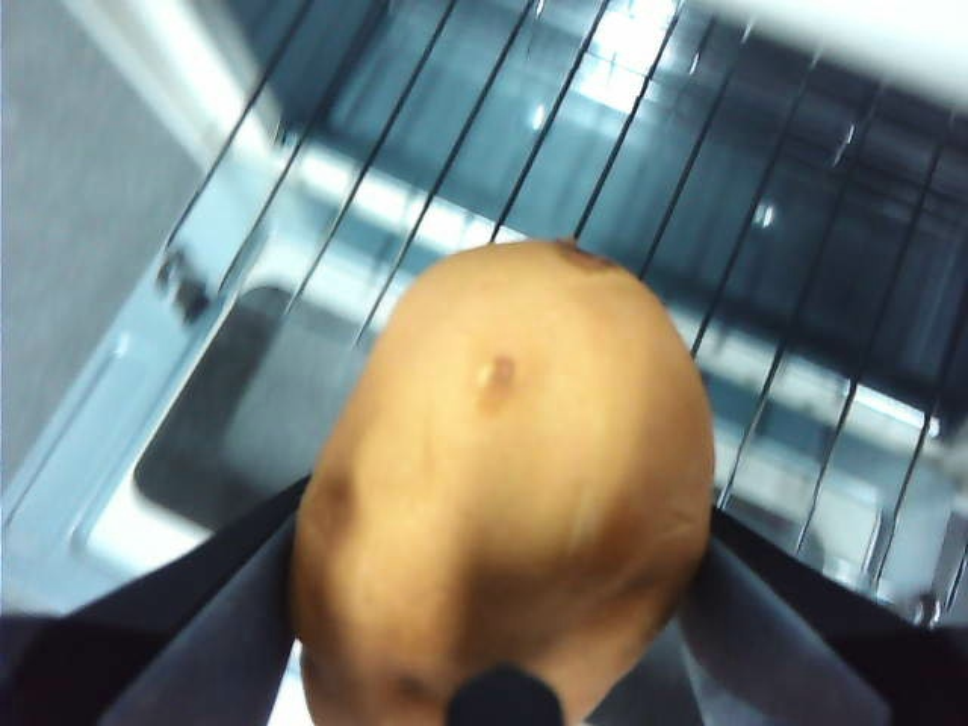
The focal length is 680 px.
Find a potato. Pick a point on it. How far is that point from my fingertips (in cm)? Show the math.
Where the fingertips would meet: at (495, 492), depth: about 13.4 cm
Potato: at (508, 483), depth: about 7.9 cm
Forward = object depth - fingertip depth = 7.9 - 13.4 = -5.5 cm
Right of the fingertips: about 0.2 cm
Down from the fingertips: about -1.2 cm
Distance = sqrt(forward^2 + right^2 + down^2) = sqrt((-5.5)^2 + 0.2^2 + (-1.2)^2) = 5.6 cm
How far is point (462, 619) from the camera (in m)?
0.08
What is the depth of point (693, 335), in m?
0.26
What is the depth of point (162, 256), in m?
0.29
